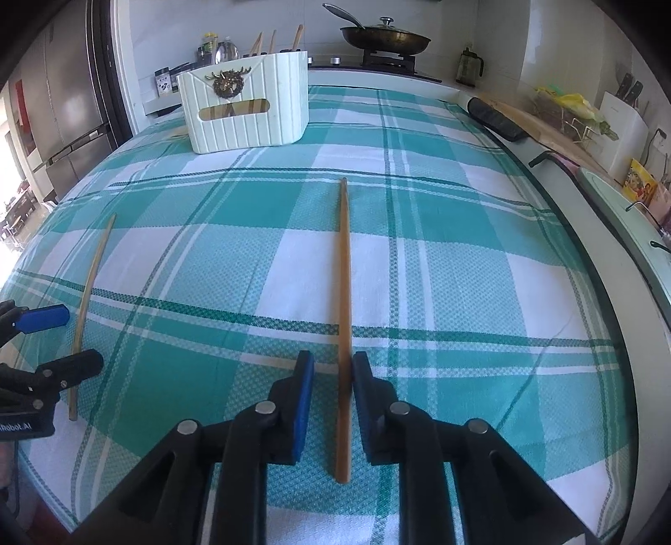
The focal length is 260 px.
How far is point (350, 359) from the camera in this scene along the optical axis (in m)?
0.127

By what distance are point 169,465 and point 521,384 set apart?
173 millimetres

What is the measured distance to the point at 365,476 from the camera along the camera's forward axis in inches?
3.70

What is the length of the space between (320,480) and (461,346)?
105mm

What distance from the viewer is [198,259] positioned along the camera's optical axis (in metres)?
0.171

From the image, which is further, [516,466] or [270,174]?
[270,174]

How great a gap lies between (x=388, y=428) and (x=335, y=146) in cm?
30.8

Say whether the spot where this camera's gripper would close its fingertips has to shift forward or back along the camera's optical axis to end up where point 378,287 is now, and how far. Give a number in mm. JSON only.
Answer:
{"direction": "forward", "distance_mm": 30}

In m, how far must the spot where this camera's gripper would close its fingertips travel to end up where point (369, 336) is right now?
0.025

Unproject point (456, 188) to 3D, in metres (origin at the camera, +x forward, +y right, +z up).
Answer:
(0.235, 0.133, 0.108)

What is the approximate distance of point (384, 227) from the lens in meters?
0.192

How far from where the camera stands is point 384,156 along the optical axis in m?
0.271

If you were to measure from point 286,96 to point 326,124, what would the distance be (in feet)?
0.391

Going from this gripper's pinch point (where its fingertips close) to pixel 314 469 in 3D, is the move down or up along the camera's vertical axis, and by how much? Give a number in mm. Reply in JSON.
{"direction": "down", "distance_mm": 45}

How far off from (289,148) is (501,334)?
0.297 metres

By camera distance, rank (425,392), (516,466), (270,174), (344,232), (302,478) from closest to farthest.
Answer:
1. (516,466)
2. (302,478)
3. (425,392)
4. (344,232)
5. (270,174)

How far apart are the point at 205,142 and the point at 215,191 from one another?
12.4 cm

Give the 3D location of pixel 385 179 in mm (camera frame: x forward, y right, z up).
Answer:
(237, 54, 111)

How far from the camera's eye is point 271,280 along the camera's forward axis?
16.1cm

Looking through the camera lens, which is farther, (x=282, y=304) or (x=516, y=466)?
(x=282, y=304)

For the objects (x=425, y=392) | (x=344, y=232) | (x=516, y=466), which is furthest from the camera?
(x=344, y=232)

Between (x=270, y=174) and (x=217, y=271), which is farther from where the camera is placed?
(x=270, y=174)

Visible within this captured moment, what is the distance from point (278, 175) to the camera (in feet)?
0.789

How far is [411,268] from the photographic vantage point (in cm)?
16.9

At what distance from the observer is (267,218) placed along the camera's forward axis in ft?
0.648

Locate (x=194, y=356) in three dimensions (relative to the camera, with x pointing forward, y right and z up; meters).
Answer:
(0.127, -0.077, -0.038)

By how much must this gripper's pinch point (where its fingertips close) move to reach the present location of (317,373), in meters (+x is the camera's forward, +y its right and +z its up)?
(-0.003, -0.008, -0.006)
